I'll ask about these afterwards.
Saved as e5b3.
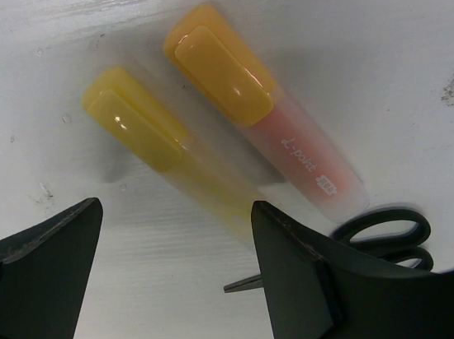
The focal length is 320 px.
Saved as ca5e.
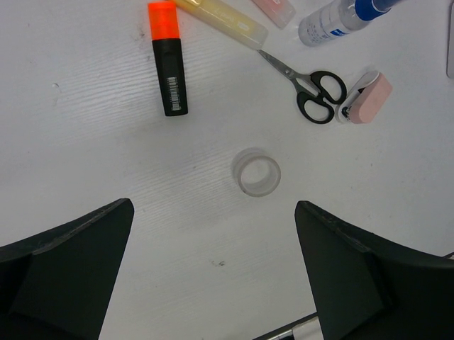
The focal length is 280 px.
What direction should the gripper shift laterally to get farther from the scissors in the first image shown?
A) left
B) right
A) left

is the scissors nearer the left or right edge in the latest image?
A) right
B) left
A) right

